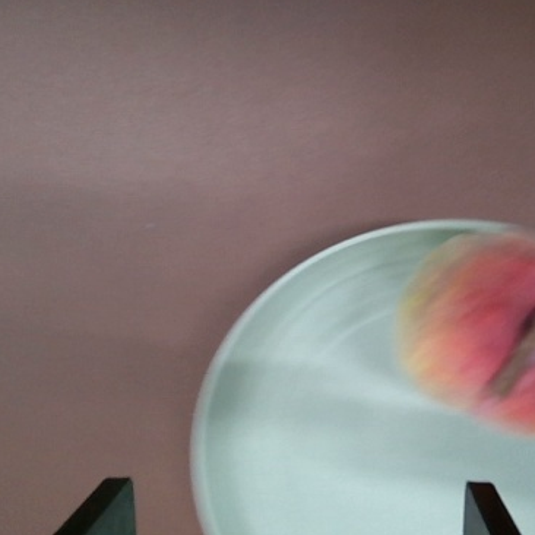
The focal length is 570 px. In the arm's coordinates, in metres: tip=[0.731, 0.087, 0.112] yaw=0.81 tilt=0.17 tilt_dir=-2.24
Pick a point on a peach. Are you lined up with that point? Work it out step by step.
Peach: pixel (507, 329)
Spot straight below the gripper: (356, 382)
Gap right in the image: about 0.063 m
Gap up in the image: about 0.039 m
Image right, in the arm's axes = (cos(yaw), sin(yaw)) = (cos(0.81), sin(0.81)) = (0.689, 0.724)
Image up, in the arm's axes = (-sin(yaw), cos(yaw)) = (-0.724, 0.689)
Move = gap right * image right + gap up * image up = 0.063 * (0.689, 0.724) + 0.039 * (-0.724, 0.689) = (0.015, 0.072) m
Goal = tip + move = (0.731, 0.087) + (0.015, 0.072) = (0.746, 0.159) m
Distance to move = sqrt(0.015^2 + 0.072^2) = 0.074 m
Lined up (within 0.02 m)? 0.074 >= 0.02, so no
